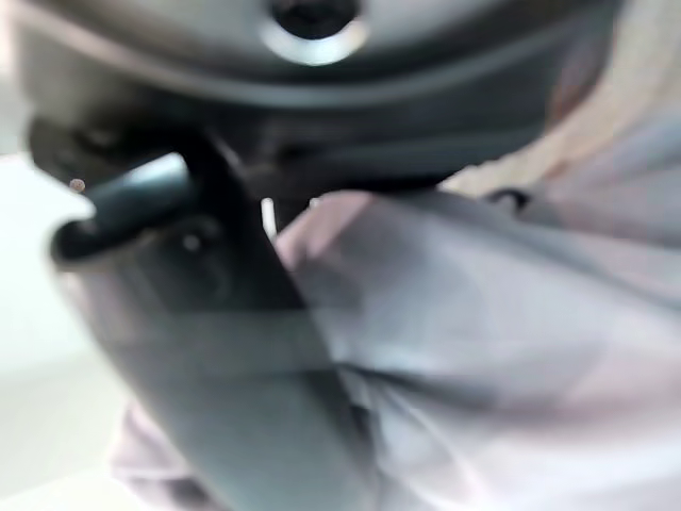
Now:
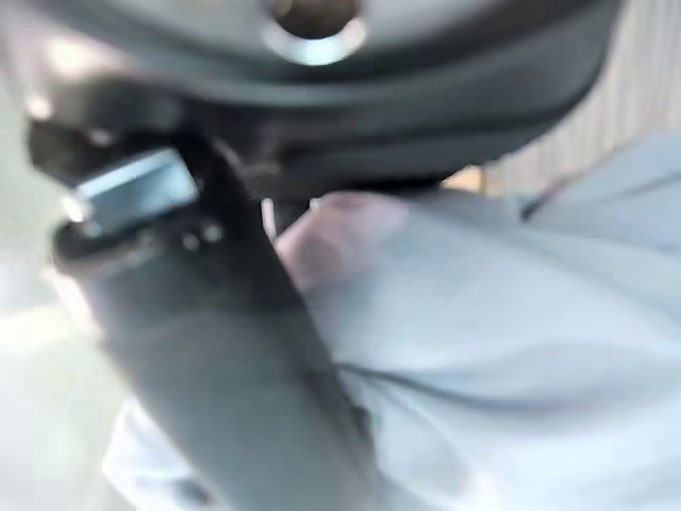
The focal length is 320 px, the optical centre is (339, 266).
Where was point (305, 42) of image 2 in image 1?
moved
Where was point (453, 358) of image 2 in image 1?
moved
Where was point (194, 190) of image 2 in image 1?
moved
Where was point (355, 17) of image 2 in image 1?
moved
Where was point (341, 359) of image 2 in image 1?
moved
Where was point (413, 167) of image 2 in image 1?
on the gripper
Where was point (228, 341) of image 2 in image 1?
moved
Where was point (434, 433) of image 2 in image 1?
moved
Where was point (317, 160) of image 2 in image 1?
on the gripper
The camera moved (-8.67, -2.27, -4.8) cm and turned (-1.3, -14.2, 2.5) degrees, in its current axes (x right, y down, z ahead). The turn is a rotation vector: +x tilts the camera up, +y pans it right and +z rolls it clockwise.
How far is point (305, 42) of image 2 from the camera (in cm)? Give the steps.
Match in image 1: it moved, so can't triangulate
Depth ~ 4.8 cm
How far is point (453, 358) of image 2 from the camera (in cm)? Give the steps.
Match in image 1: it moved, so can't triangulate
Depth ~ 7.7 cm
